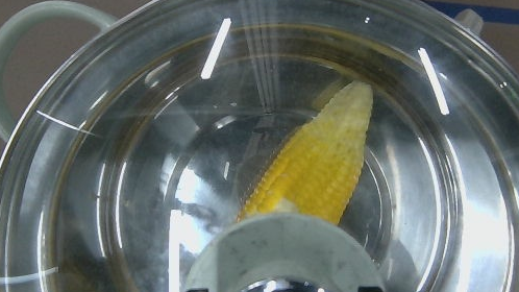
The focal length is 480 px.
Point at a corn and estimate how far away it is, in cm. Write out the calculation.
Position in the image: (311, 178)
Opposite edges: (287, 141), (354, 186)
Span in pixels = √((354 - 287)² + (186 - 141)²) = 81 px
Real span ≈ 4.1 cm
Depth = focal length × real span / span in pixels = 480 × 4.1 / 81 = 24.3 cm
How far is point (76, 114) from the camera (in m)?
0.21
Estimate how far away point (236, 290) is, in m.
0.14
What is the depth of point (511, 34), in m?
0.32
